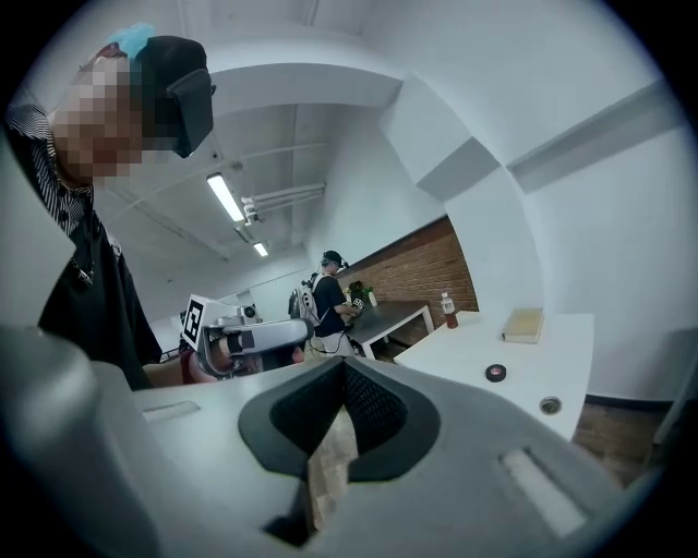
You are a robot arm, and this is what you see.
> How far is the white table at x=480, y=354 from where the picture was taken?
[a] 0.10 metres
[b] 0.18 metres
[c] 0.55 metres
[d] 0.31 metres
c
> What's the z-distance of the bottle at x=447, y=311 from the camera?
[a] 0.84 metres
[b] 1.53 metres
a
> If I'm looking through this camera, how far away is the spot at x=434, y=196?
[a] 0.84 metres
[b] 0.38 metres
[c] 1.84 metres
[d] 0.17 metres
a
> Depth of the spot at x=350, y=255 minus depth of the spot at x=381, y=326?
[a] 1.72 metres
[b] 1.01 metres
b
> Could you tell me how far apart the spot at x=381, y=326 and the white table at x=480, y=354 really are?
[a] 0.59 metres
[b] 0.95 metres
[c] 1.55 metres
[d] 0.36 metres
b
> Can you see whether the spot at x=215, y=215 or the spot at x=458, y=364 is farther from the camera?
[a] the spot at x=215, y=215
[b] the spot at x=458, y=364
a
> Is the spot at x=284, y=202 more than 1 metre from where the picture was taken?
[a] Yes
[b] No
a
> Estimate the distance from the camera to the spot at x=331, y=233.
[a] 5.56 metres
[b] 2.82 metres
[c] 1.43 metres
b
